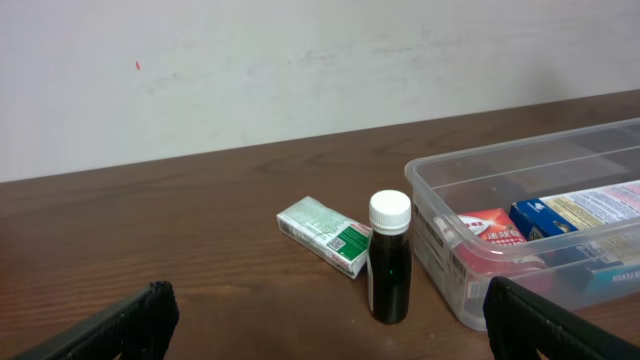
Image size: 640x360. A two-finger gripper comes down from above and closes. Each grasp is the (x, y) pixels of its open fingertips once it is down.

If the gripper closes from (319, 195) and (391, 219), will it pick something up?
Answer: No

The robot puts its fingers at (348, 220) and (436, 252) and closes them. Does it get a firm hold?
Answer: Yes

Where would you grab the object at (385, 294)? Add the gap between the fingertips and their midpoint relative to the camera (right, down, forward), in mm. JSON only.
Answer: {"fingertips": [[355, 235], [425, 238]], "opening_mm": 51, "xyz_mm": [49, 42, 242]}

